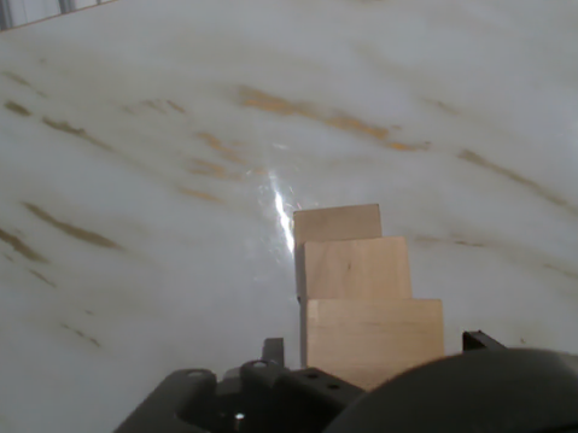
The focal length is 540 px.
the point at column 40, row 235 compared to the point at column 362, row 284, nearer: The point at column 362, row 284
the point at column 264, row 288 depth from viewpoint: 35 cm
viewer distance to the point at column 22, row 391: 34 cm
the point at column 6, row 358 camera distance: 34 cm
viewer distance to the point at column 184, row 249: 35 cm
